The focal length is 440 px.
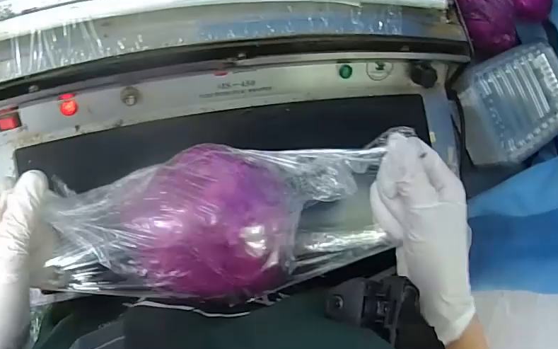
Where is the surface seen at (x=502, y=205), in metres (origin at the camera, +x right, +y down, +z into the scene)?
(0.293, 0.026, 0.509)

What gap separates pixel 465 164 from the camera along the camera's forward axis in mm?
575

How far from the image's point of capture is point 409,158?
0.267 meters

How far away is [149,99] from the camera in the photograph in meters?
0.349

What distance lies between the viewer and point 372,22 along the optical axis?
369 millimetres

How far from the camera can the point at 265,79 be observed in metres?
0.381

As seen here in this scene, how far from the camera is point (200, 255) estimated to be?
0.249 m

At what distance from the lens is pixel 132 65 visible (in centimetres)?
30.7

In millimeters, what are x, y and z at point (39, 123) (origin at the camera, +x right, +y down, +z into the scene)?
(-195, -49, 322)

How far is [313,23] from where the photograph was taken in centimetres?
34.9

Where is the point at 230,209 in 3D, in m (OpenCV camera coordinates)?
(-0.028, 0.021, 0.251)

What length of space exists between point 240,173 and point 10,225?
140 mm

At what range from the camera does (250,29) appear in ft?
1.098
